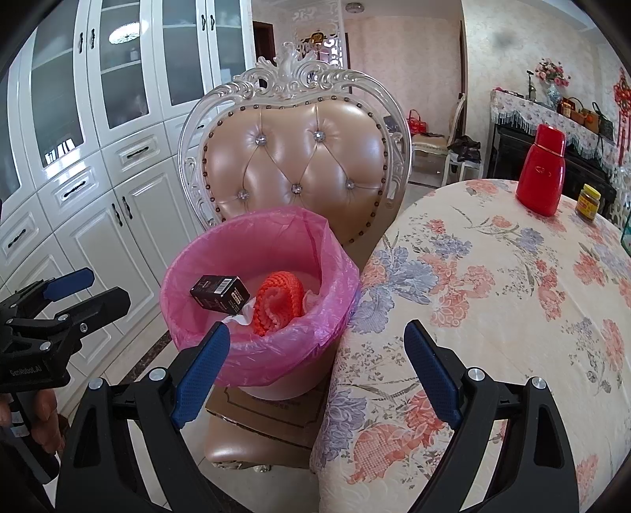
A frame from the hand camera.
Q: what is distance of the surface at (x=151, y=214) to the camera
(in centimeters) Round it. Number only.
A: 107
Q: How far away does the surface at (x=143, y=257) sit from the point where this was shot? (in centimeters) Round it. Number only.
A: 108
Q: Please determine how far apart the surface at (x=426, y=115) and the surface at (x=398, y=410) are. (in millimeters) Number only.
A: 4073
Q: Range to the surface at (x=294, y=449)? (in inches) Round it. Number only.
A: 13
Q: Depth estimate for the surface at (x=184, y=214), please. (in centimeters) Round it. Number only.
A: 126
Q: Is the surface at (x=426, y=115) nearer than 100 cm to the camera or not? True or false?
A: False
